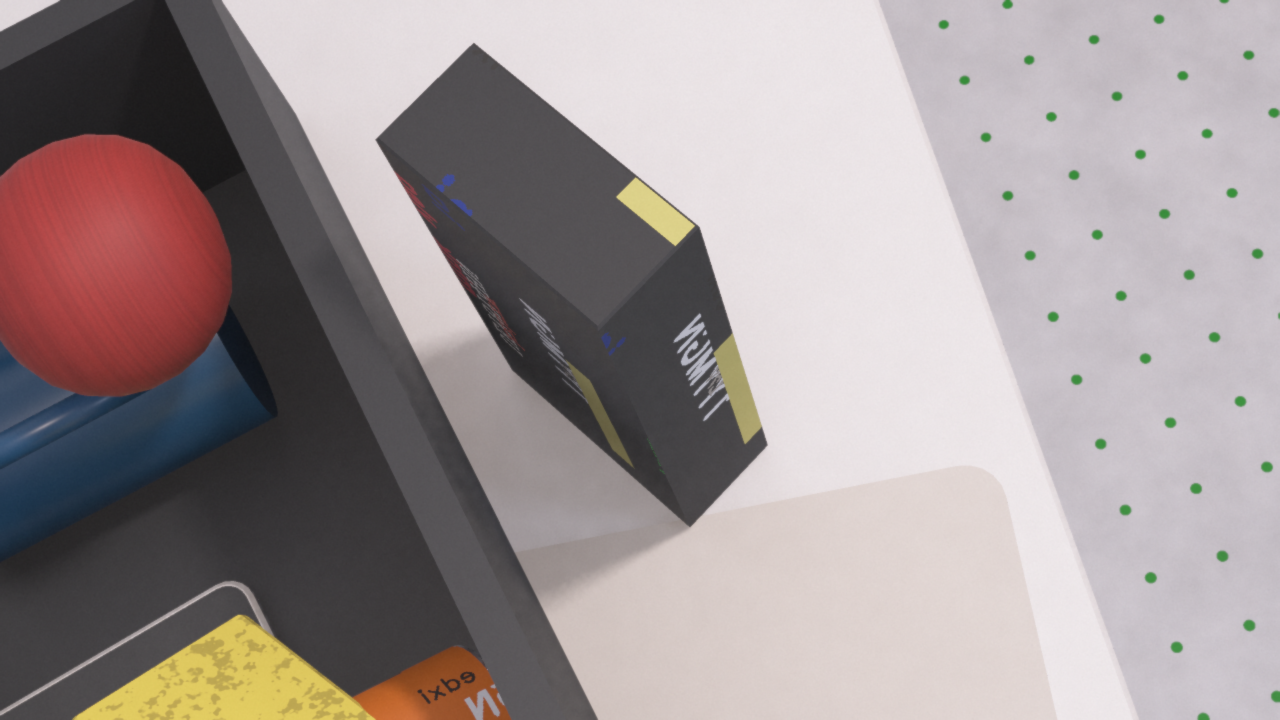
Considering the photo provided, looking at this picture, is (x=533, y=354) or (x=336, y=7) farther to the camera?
(x=336, y=7)

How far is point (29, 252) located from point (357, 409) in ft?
0.525

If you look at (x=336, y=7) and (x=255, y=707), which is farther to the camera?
(x=336, y=7)

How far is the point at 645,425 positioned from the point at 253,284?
0.205 metres

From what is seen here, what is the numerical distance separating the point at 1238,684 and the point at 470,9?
777 millimetres

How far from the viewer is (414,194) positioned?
0.602m

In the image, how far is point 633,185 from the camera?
22.15 inches

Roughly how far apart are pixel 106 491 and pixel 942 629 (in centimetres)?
27.1

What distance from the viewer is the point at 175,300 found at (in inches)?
24.43

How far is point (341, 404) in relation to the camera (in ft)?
2.442

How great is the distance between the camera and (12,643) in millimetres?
732

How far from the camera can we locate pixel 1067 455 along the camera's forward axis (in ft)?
4.667

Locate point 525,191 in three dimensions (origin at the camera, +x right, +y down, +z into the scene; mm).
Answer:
(-30, -44, 567)

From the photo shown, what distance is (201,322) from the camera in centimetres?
63.2

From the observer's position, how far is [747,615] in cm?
70.0

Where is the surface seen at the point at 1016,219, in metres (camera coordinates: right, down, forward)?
(0.255, -0.095, 1.486)

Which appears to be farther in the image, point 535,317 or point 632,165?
point 632,165
